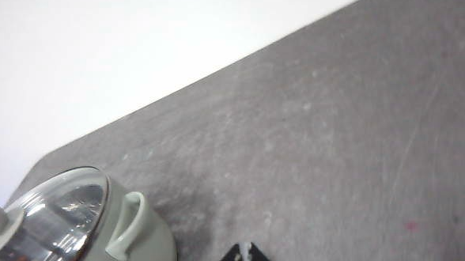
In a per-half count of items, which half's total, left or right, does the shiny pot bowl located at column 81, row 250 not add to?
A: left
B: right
B

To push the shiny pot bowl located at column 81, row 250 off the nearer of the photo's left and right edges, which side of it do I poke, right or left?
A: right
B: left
A

